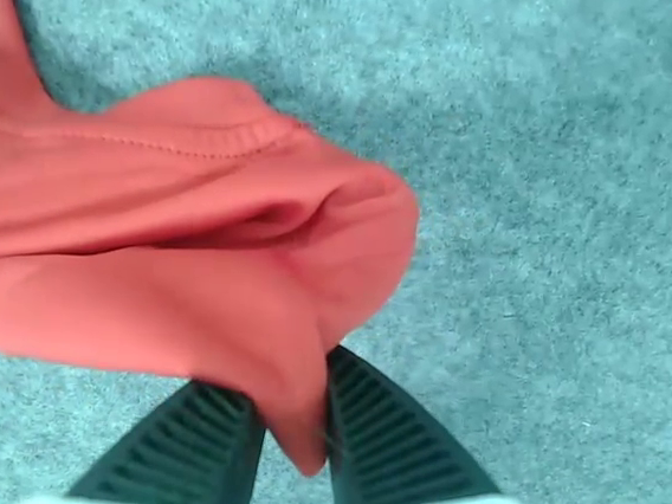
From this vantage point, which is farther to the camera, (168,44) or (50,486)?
(50,486)

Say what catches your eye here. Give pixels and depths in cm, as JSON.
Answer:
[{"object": "stitched hem", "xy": [172, 146], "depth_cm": 16.0}]

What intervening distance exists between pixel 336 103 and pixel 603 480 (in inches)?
8.11

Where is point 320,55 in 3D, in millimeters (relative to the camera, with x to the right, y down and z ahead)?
(-5, -66, 180)

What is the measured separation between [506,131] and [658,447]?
0.530 feet

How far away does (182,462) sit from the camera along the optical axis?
0.291ft

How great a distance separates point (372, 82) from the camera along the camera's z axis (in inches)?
7.21

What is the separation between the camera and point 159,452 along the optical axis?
0.090 m

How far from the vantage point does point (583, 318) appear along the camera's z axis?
21.5 cm

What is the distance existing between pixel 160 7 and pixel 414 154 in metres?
0.097

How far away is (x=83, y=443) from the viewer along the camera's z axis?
22.8cm

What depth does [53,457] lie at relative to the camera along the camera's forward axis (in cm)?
23.0

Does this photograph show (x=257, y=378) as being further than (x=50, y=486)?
No

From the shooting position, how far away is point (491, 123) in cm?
18.8

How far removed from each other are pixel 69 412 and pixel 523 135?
0.692ft

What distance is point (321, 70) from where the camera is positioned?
0.595 feet

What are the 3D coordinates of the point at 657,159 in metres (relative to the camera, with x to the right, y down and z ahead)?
(0.116, -0.034, 0.194)

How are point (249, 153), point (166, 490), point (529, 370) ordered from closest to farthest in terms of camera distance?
point (166, 490)
point (249, 153)
point (529, 370)
